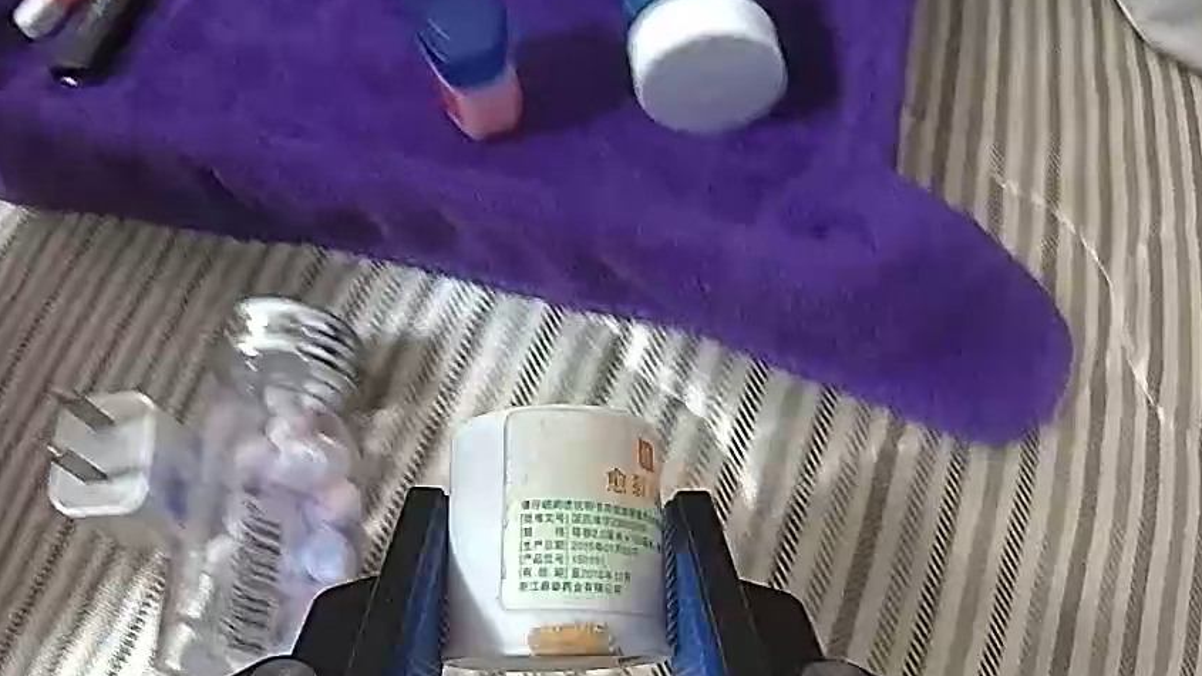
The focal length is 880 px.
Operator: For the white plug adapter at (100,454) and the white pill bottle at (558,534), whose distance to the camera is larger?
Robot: the white plug adapter
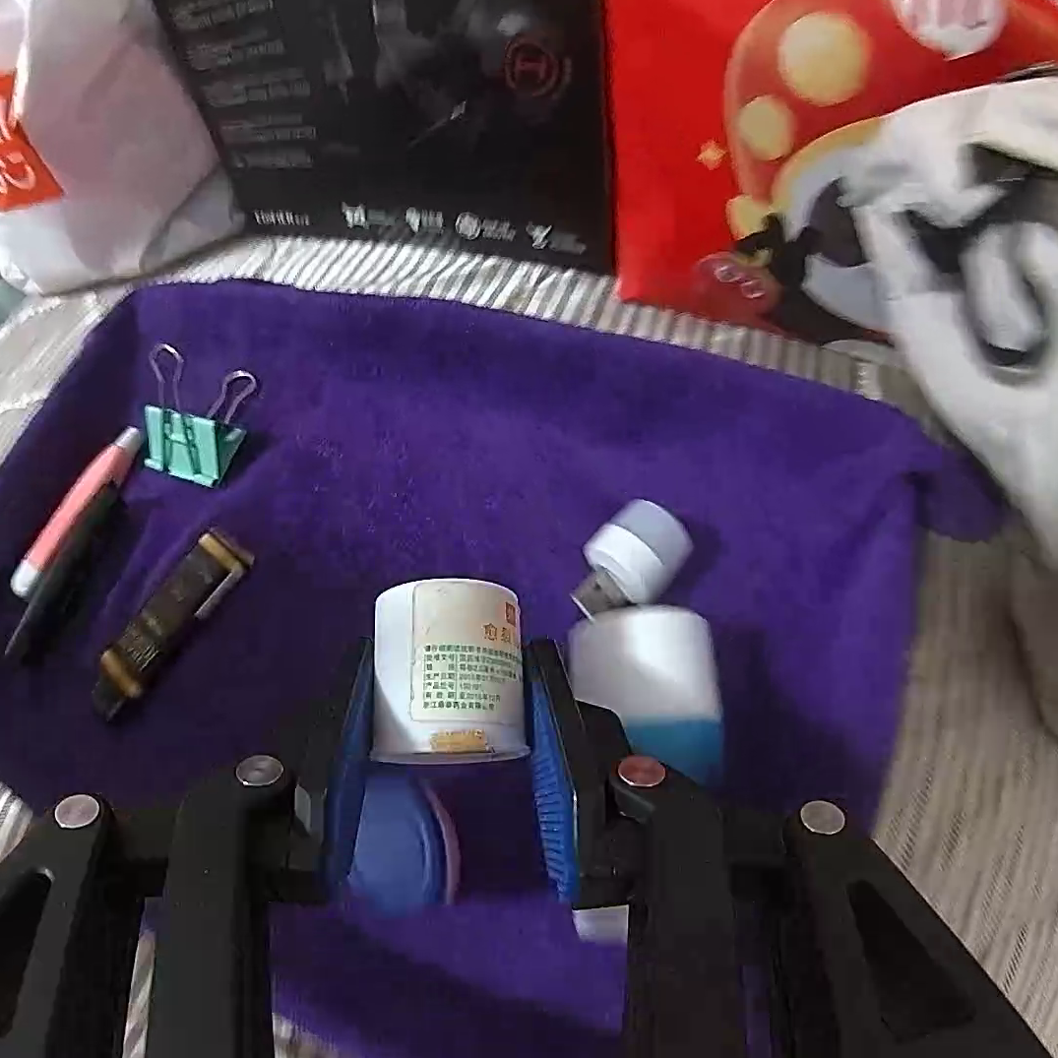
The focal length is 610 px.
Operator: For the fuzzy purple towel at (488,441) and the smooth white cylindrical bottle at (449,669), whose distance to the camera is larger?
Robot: the fuzzy purple towel
